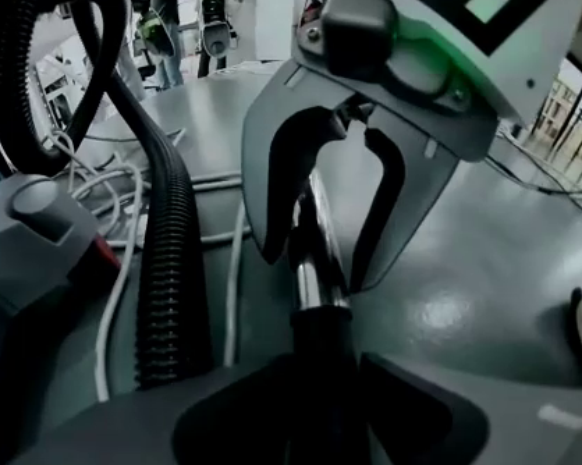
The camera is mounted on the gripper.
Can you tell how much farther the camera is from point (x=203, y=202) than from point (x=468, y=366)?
117 millimeters.
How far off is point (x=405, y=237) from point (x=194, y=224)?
144 millimeters.
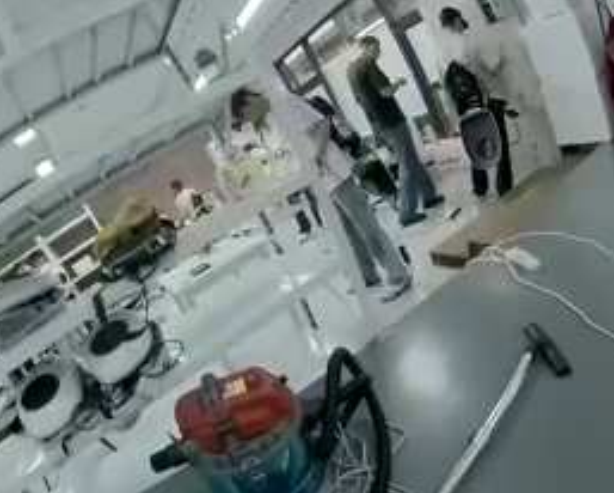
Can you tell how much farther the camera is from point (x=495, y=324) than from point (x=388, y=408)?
200 millimeters.
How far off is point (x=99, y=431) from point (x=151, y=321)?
467 millimeters.
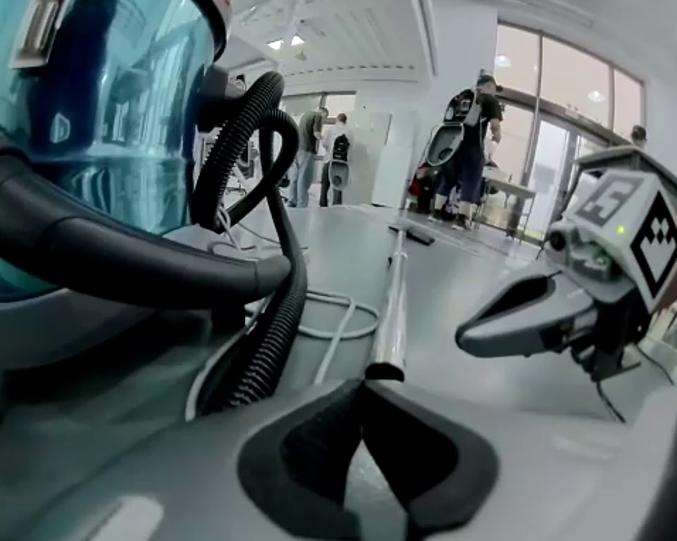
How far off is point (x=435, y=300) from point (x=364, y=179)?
3224 millimeters.
